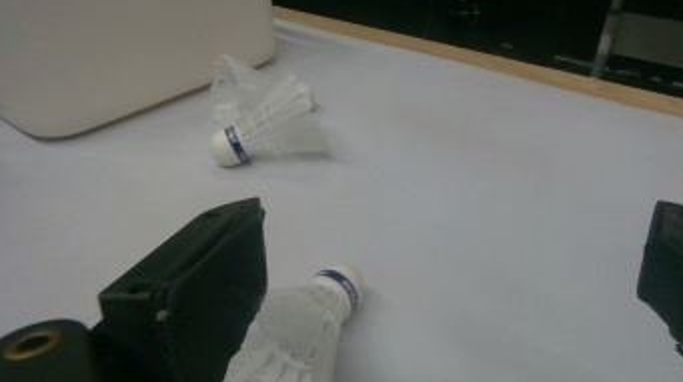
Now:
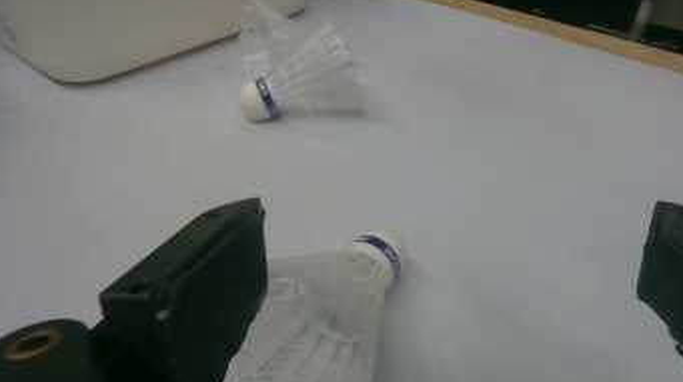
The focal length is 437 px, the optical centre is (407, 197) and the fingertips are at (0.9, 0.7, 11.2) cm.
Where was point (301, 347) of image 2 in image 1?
[266, 377]
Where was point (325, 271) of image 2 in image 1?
[284, 302]
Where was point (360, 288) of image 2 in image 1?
[320, 319]
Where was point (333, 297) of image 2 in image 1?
[296, 328]
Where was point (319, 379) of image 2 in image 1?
out of view
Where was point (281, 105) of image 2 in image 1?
[250, 151]
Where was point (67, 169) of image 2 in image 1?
[43, 219]
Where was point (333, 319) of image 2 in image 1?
[296, 349]
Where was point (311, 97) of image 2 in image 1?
[278, 142]
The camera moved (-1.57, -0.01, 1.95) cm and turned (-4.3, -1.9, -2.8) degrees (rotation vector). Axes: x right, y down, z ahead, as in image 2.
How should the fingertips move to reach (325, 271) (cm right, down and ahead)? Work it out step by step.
Match in image 1: (284, 302)
Lens distortion: small
Without the rotation = (284, 302) rotated by (4.3, 1.9, 2.8) degrees = (297, 262)
Shift in x = 297 − 325 = -28 px
Pixels from centre = 297 − 407 = -110 px
Depth = (focal length × move right − pixels from centre × move ahead) ÷ shift = (437 × (-1.57) − (-110) × 1.95) ÷ (-28) = (-686.09 − (-214.5)) ÷ (-28) = -471.59 ÷ (-28) = 16.8 cm
Right of the camera = (x − centre x) × depth ÷ focal length = (325 − 407) × 16.8 ÷ 437 = -3.2 cm
Down from the camera = (y − centre y) × depth ÷ focal length = (271 − 197) × 16.8 ÷ 437 = 2.8 cm
From the fingertips = (right, down, depth) − fingertips = (-3.2, 2.8, 16.8) − (0.9, 0.7, 11.2) = (-4.1, 2.1, 5.6) cm
Between the fingers? no
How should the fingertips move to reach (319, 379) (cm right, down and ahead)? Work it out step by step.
Match in image 1: out of view, so can't triangulate
Depth by eye ≈ 15.9 cm
Right of the camera = (x − centre x) × depth ÷ focal length = (319 − 407) × 15.9 ÷ 437 = -3.2 cm
Down from the camera = (y − centre y) × depth ÷ focal length = (379 − 197) × 15.9 ÷ 437 = 6.6 cm
From the fingertips = (right, down, depth) − fingertips = (-3.2, 6.6, 15.9) − (0.9, 0.7, 11.2) = (-4.1, 5.9, 4.7) cm
Between the fingers? no
